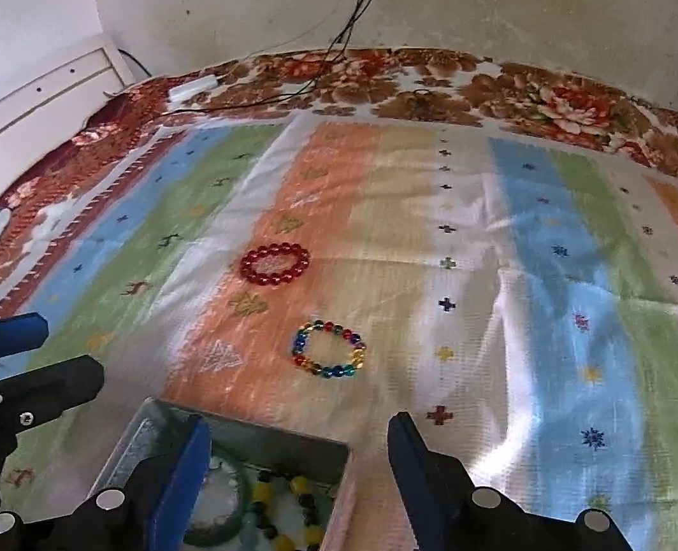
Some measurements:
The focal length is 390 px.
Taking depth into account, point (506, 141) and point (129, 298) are 26.0 in apart.
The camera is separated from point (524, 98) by 30.1 in.
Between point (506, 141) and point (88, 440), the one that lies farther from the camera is point (506, 141).
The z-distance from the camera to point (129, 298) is 15.4 in.
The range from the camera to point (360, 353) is 12.7 in.
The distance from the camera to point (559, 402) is 10.7 in.
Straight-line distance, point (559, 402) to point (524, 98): 29.6 in.
